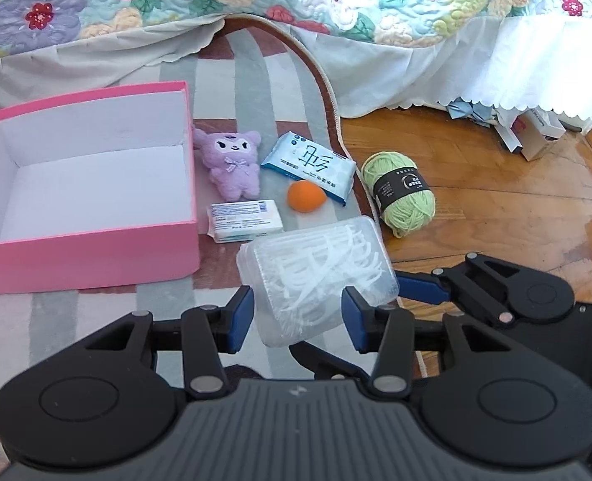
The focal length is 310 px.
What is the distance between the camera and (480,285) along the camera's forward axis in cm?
16.5

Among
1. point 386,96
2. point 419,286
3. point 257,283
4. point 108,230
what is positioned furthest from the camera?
point 386,96

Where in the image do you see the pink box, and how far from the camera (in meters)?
[83, 255], 0.226 meters

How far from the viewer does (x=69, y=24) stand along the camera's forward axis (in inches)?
11.34

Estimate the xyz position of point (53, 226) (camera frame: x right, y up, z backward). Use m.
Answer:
(-0.295, 0.011, -0.296)

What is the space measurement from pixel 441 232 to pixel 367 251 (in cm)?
33.6

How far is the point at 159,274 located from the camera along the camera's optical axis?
29.1 centimetres

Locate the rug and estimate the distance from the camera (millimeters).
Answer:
[97, 310], 275 millimeters

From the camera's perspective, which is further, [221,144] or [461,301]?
[221,144]

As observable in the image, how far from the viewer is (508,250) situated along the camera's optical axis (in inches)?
19.21

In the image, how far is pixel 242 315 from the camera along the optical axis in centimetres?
11.7

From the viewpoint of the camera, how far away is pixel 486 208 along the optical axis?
52.8 centimetres

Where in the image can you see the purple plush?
[233, 163]

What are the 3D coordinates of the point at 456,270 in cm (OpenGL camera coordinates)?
(9.9, -2.0, -17.5)

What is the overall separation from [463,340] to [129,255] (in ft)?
0.844

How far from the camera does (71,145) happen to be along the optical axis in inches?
12.92

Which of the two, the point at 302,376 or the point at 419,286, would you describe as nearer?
the point at 419,286

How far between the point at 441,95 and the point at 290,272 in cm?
62.1

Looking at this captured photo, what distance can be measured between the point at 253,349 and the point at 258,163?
0.818 feet

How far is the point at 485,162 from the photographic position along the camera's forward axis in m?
0.614
